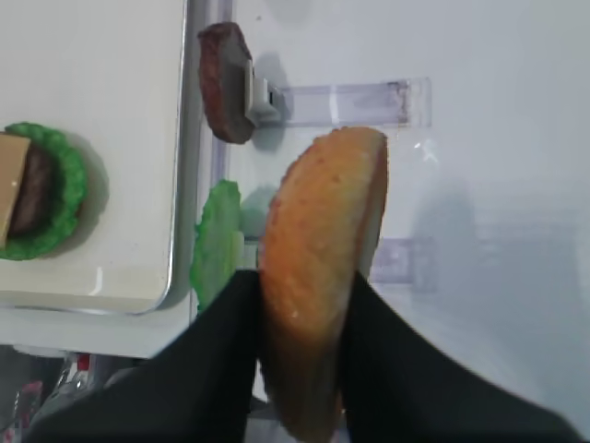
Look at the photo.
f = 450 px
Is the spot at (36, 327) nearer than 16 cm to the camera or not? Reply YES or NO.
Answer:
NO.
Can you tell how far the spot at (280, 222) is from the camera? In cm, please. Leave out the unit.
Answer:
10.3
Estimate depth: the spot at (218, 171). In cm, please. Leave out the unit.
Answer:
38.1
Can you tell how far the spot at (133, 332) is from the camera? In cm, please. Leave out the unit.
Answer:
38.2
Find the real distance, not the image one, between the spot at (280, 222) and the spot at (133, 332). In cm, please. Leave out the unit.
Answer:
32.6
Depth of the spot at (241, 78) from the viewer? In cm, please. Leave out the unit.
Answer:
33.1
